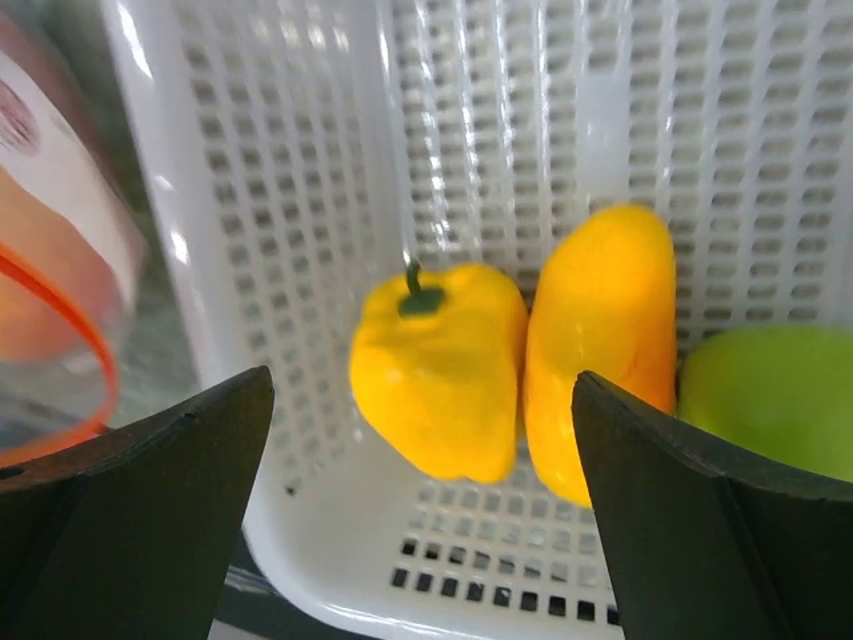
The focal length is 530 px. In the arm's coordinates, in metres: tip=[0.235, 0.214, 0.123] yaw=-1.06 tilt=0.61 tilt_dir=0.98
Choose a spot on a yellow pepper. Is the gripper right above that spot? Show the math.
Yellow pepper: pixel (436, 354)
Going straight down, the gripper lands at: (458, 332)
Offset right in the image ≈ -0.007 m
Offset up in the image ≈ -0.008 m
Image right, in the arm's axes = (cos(yaw), sin(yaw)) = (cos(-1.06), sin(-1.06)) = (0.489, -0.872)
Image up, in the arm's axes = (-sin(yaw), cos(yaw)) = (0.872, 0.489)
Move = offset right × image right + offset up × image up = -0.007 × (0.489, -0.872) + (-0.008) × (0.872, 0.489) = (-0.010, 0.002) m
Goal = tip + move = (0.235, 0.214) + (-0.010, 0.002) = (0.225, 0.216) m
Distance to move = √((-0.010)² + 0.002²) = 0.010 m
Lined up (within 0.02 m)? 0.010 < 0.02, so yes
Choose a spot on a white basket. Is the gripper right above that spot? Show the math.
White basket: pixel (324, 140)
Going straight down, the gripper lands at: (458, 332)
Offset right in the image ≈ -0.061 m
Offset up in the image ≈ 0.065 m
Image right, in the arm's axes = (cos(yaw), sin(yaw)) = (cos(-1.06), sin(-1.06)) = (0.489, -0.872)
Image up, in the arm's axes = (-sin(yaw), cos(yaw)) = (0.872, 0.489)
Move = offset right × image right + offset up × image up = -0.061 × (0.489, -0.872) + 0.065 × (0.872, 0.489) = (0.027, 0.085) m
Goal = tip + move = (0.235, 0.214) + (0.027, 0.085) = (0.262, 0.299) m
Distance to move = √(0.027² + 0.085²) = 0.089 m
Lined up (within 0.02 m)? 0.089 ≥ 0.02, so no
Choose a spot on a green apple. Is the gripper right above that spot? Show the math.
Green apple: pixel (768, 390)
Going straight down, the gripper lands at: (458, 332)
Offset right in the image ≈ 0.101 m
Offset up in the image ≈ -0.008 m
Image right, in the arm's axes = (cos(yaw), sin(yaw)) = (cos(-1.06), sin(-1.06)) = (0.489, -0.872)
Image up, in the arm's axes = (-sin(yaw), cos(yaw)) = (0.872, 0.489)
Move = offset right × image right + offset up × image up = 0.101 × (0.489, -0.872) + (-0.008) × (0.872, 0.489) = (0.042, -0.092) m
Goal = tip + move = (0.235, 0.214) + (0.042, -0.092) = (0.277, 0.122) m
Distance to move = √(0.042² + (-0.092)²) = 0.101 m
Lined up (within 0.02 m)? 0.101 ≥ 0.02, so no
